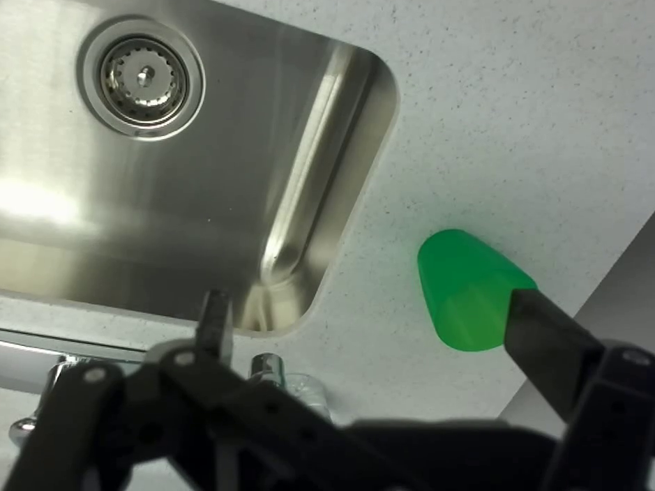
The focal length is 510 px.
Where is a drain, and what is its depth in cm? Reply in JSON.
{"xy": [141, 81], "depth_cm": 51.6}
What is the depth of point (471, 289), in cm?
35.1
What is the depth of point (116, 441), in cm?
10.6
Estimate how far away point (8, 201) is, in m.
0.539
